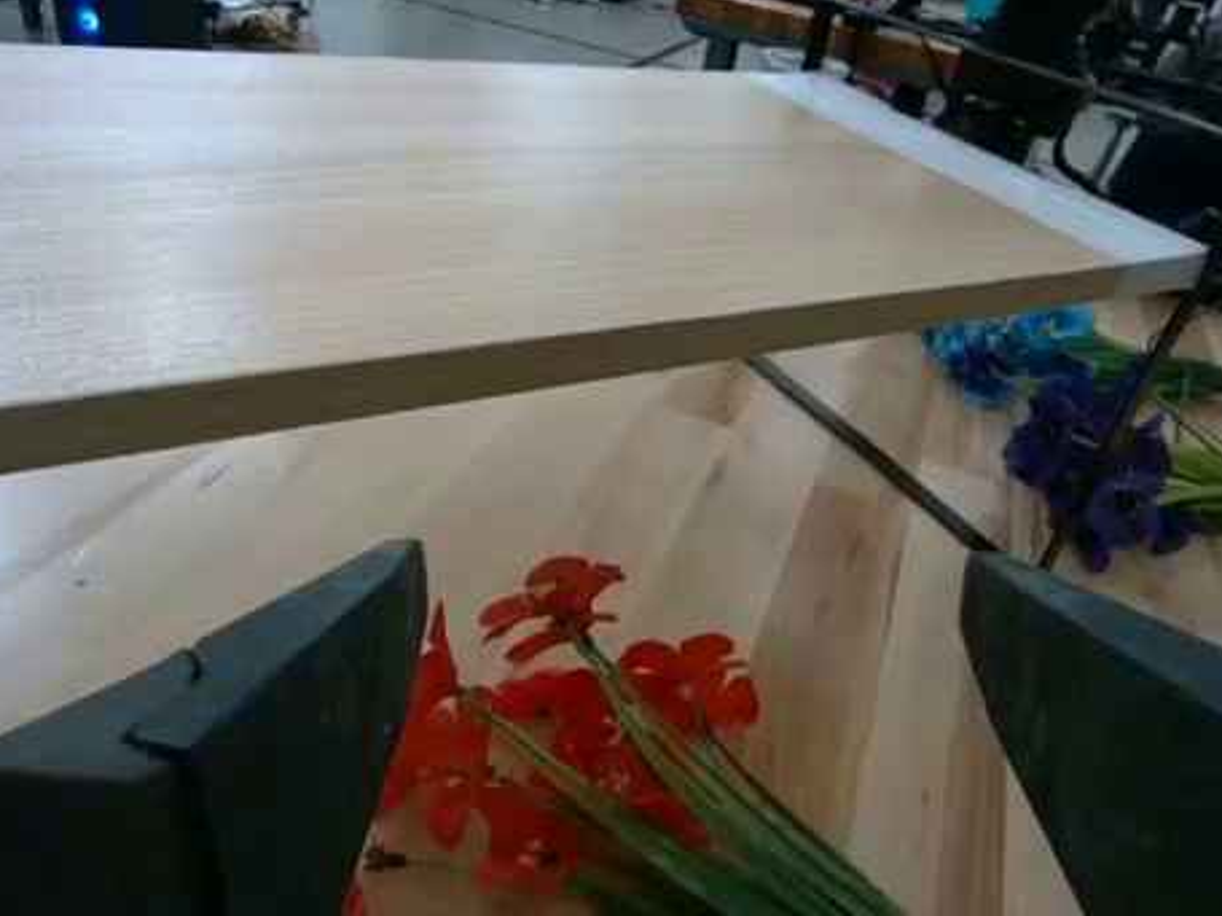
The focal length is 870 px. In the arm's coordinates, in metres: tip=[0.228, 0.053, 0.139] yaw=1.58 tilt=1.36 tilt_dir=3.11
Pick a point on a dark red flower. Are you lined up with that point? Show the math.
Dark red flower: at (688, 683)
Where the gripper would land if it went straight down: below the picture
Offset right in the picture ≈ 0.025 m
Offset up in the picture ≈ 0.092 m
Picture right, in the arm's axes = (cos(yaw), sin(yaw)) = (cos(1.58), sin(1.58)) = (-0.009, 1.000)
Picture up, in the arm's axes = (-sin(yaw), cos(yaw)) = (-1.000, -0.009)
Move = offset right × picture right + offset up × picture up = 0.025 × (-0.009, 1.000) + 0.092 × (-1.000, -0.009) = (-0.092, 0.024) m
Target = tip + move = (0.228, 0.053) + (-0.092, 0.024) = (0.136, 0.077) m
Length of the move = √((-0.092)² + 0.024²) = 0.095 m
Lined up (within 0.02 m)? 0.095 ≥ 0.02, so no
